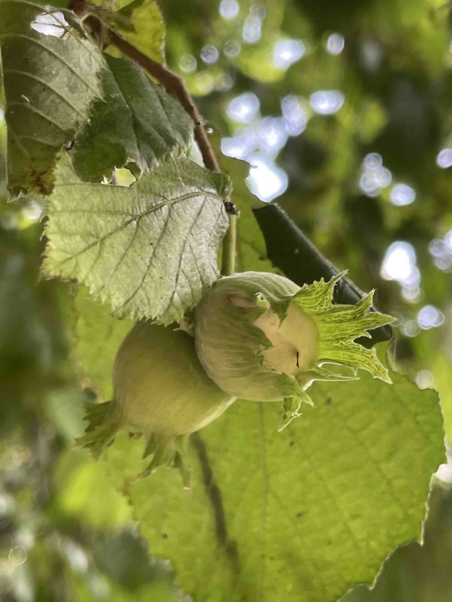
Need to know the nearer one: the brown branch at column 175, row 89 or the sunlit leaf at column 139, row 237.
Looks like the sunlit leaf.
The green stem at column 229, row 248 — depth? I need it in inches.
That's 6.2in.
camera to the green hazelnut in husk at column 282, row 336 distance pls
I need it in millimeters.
135mm from the camera.
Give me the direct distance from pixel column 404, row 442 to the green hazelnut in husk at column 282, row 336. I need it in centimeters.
Roughly 4.5cm.
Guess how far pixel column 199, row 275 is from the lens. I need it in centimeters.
That's 13.7cm.
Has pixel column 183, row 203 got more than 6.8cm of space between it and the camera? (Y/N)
Y.
